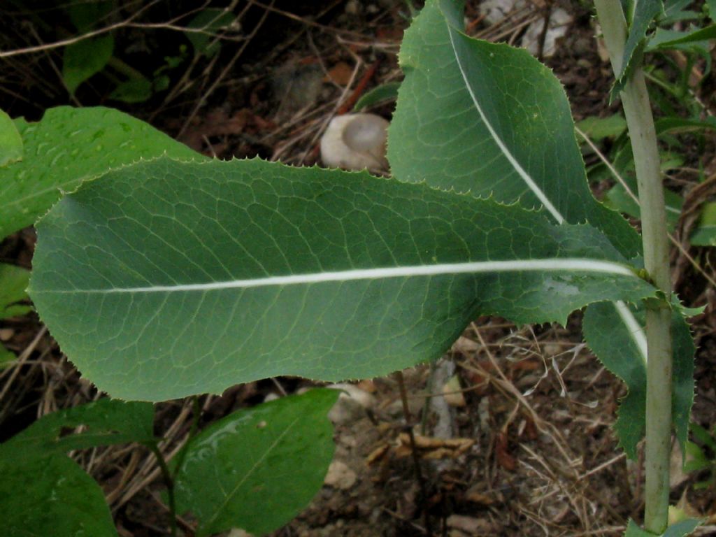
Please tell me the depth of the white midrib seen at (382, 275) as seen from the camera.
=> Roughly 26.7 centimetres.
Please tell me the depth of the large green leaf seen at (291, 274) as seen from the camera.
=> Roughly 26.6 centimetres.
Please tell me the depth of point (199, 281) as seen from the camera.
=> Roughly 26.6 centimetres.
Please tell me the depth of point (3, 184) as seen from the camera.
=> Roughly 35.5 centimetres.
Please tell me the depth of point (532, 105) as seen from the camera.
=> Roughly 29.9 centimetres.
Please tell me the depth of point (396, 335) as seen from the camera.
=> Roughly 26.4 centimetres.
